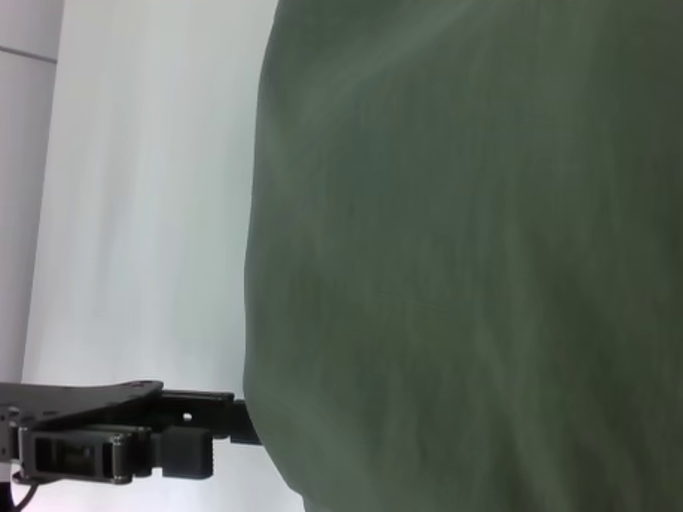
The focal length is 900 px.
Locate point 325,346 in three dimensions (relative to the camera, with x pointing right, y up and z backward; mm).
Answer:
(-7, -37, -373)

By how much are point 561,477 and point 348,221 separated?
14.5 centimetres

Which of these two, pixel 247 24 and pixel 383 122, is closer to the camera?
pixel 383 122

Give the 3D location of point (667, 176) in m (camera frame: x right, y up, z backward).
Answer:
(0.089, 0.022, -0.246)

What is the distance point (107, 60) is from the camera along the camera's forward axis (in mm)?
710

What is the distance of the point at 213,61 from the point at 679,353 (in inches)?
14.69

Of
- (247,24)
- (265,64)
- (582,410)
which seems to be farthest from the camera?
(247,24)

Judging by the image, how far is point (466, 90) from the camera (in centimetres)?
32.3

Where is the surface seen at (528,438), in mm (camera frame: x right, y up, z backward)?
(57, -56, -274)

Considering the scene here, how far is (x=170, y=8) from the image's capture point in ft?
1.995

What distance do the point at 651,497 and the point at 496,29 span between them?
0.165 meters

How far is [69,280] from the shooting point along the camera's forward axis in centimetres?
73.6

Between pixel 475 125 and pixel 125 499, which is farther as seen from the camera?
pixel 125 499

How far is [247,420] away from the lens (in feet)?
1.362

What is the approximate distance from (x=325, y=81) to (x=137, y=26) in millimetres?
314

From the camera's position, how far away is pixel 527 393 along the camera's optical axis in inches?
10.90

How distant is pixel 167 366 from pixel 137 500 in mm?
89

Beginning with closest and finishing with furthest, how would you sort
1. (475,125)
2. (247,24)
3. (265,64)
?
(475,125) → (265,64) → (247,24)

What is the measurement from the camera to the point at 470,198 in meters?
0.313

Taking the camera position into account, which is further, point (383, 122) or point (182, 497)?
point (182, 497)

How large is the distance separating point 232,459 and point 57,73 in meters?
0.490

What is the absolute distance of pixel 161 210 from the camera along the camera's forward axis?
585mm

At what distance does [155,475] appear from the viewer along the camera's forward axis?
0.545 meters
